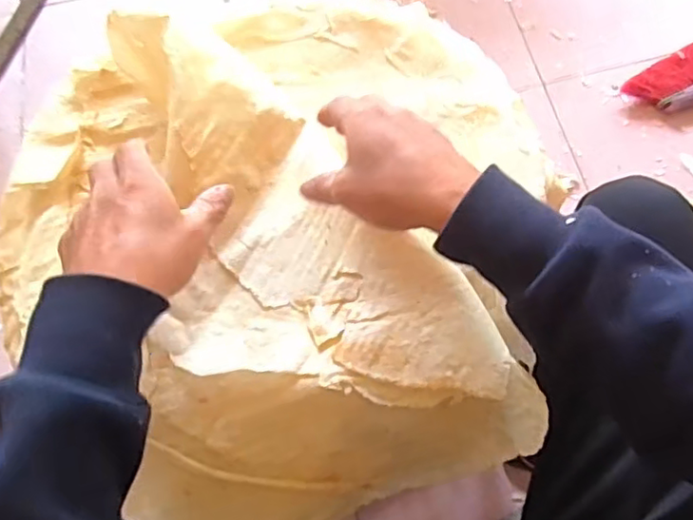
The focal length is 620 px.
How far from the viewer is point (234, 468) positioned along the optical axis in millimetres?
427

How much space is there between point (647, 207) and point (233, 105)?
0.38 meters

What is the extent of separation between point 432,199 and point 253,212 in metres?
0.19

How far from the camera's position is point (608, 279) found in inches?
12.11

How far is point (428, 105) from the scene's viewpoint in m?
0.50

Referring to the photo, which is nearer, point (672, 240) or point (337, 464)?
point (337, 464)

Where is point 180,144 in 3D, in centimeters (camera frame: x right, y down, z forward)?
(-11.9, -8.6, 46.9)

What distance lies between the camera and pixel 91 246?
0.37m

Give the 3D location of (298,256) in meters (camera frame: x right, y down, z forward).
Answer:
(-0.033, -0.004, 0.472)

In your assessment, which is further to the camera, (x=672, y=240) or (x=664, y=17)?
(x=664, y=17)

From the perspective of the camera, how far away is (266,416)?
16.68 inches

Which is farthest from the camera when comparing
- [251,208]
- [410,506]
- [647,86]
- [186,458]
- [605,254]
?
[647,86]

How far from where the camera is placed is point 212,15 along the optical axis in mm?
1217

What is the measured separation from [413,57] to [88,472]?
0.38 meters

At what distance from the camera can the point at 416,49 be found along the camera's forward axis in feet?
1.71

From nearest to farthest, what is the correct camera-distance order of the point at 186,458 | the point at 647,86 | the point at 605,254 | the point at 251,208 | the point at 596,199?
the point at 605,254, the point at 186,458, the point at 251,208, the point at 596,199, the point at 647,86

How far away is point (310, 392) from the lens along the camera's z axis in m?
0.43

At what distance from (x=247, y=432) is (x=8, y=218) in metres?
0.28

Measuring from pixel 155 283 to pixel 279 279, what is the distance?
11.4 centimetres

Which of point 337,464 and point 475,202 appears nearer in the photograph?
point 475,202

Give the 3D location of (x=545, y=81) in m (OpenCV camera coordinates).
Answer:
(0.381, -0.341, 1.120)

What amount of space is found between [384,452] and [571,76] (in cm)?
91.3

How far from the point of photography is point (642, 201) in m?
0.55
